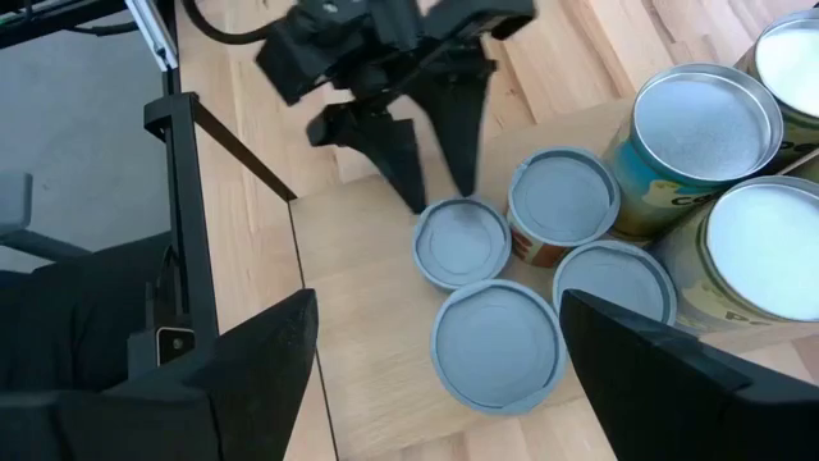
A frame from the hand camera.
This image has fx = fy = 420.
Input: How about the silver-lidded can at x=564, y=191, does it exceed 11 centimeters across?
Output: No
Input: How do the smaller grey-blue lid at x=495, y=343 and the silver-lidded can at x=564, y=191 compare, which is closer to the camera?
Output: The smaller grey-blue lid
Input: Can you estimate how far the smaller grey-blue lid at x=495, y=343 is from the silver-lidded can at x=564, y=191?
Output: 11.0 centimeters
